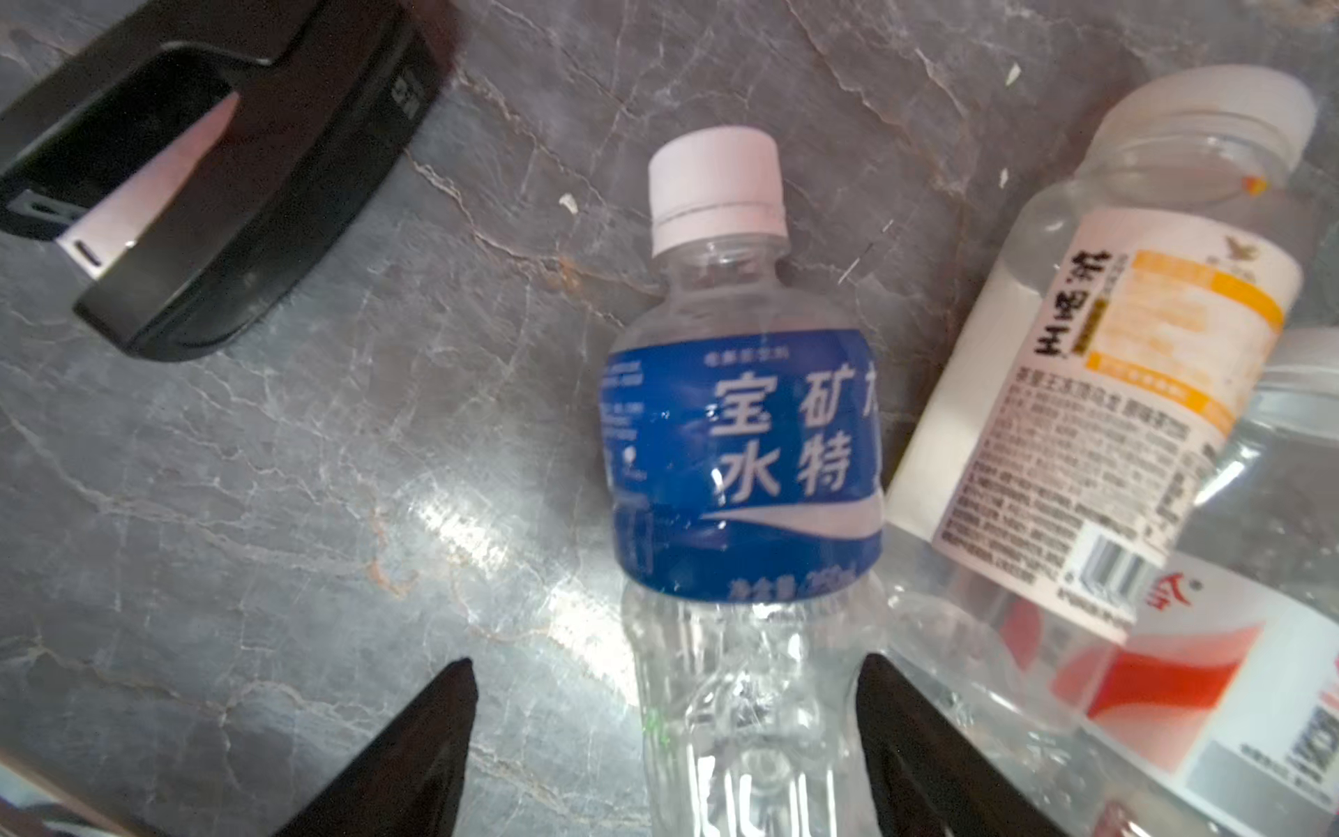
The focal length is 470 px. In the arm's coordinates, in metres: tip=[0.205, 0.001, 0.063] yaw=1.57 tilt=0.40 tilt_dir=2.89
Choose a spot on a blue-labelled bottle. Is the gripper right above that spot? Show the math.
Blue-labelled bottle: at (736, 390)
Where the gripper would land: (646, 570)
Gap right in the image ≈ 0.014 m
Gap up in the image ≈ 0.055 m
Image right, in the arm's axes = (cos(yaw), sin(yaw)) = (cos(1.57), sin(1.57)) = (0.001, 1.000)
Image up, in the arm's axes = (-sin(yaw), cos(yaw)) = (-1.000, 0.001)
Move = gap right × image right + gap up × image up = 0.014 × (0.001, 1.000) + 0.055 × (-1.000, 0.001) = (-0.055, 0.014) m
Target = tip + move = (0.205, 0.001) + (-0.055, 0.014) = (0.150, 0.015) m
Length of the move = √((-0.055)² + 0.014²) = 0.057 m
Lined up (within 0.02 m)? 0.057 ≥ 0.02, so no
